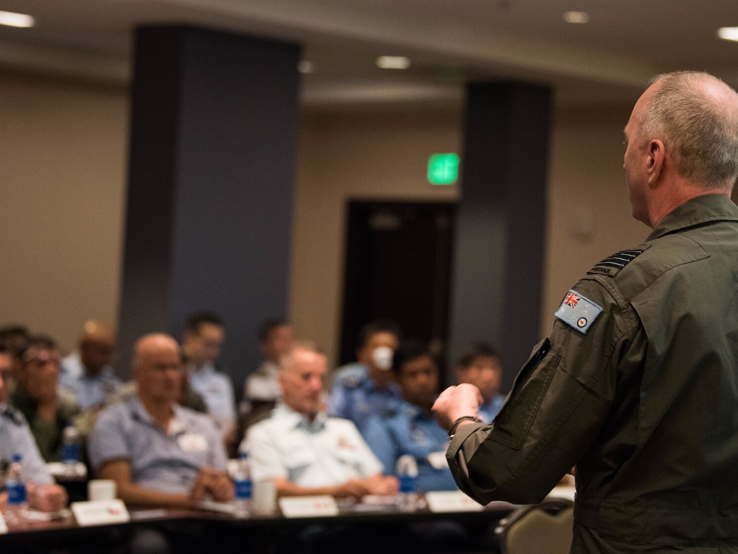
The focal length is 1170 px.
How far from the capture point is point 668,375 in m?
1.78

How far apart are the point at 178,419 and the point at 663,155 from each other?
3.61m

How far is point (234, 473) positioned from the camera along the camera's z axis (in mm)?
5234

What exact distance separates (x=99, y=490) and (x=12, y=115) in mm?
7396

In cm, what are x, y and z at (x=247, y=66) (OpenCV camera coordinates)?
(-82, -142, 783)

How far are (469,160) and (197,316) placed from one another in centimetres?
310

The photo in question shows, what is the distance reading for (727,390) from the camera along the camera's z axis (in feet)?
5.90

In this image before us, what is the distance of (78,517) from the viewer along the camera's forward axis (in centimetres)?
398

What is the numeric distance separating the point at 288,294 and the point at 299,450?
3033 mm

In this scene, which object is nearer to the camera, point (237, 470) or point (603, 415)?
point (603, 415)

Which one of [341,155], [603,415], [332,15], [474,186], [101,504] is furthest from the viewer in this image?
[341,155]

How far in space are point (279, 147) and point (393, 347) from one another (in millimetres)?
1628

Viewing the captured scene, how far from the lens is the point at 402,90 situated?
37.1 feet

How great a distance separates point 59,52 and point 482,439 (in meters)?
9.46

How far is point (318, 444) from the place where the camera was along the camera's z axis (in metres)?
5.27

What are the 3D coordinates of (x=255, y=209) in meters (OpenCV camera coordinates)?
(-0.77, -0.46, 7.91)

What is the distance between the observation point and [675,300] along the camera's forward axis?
5.86 ft

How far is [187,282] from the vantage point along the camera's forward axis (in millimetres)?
7527

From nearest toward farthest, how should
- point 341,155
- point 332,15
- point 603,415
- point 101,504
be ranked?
point 603,415 < point 101,504 < point 332,15 < point 341,155

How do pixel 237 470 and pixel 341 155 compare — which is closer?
pixel 237 470

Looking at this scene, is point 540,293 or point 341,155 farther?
point 341,155

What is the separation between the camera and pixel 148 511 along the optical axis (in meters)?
4.33

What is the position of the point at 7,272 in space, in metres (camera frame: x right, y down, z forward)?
(-3.37, -0.05, 10.88)
